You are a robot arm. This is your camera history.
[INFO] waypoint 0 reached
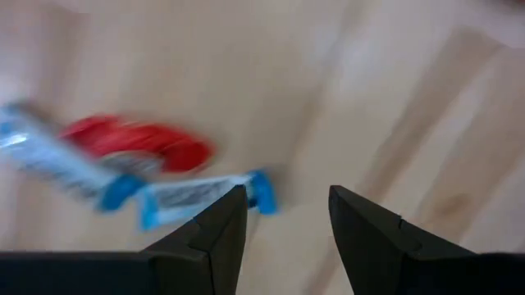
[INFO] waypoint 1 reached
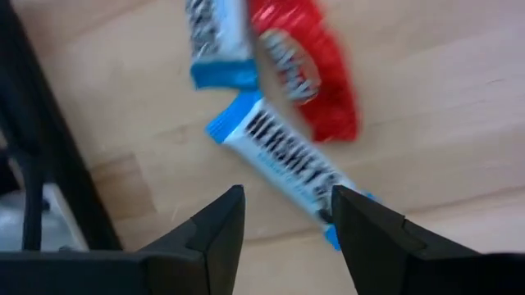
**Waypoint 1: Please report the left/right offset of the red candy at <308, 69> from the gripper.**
right: 0.3 inches

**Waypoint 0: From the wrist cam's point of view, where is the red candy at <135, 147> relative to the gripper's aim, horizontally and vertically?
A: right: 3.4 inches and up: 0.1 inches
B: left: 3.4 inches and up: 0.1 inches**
B

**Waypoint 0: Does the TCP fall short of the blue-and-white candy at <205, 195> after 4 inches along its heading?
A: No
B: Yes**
A

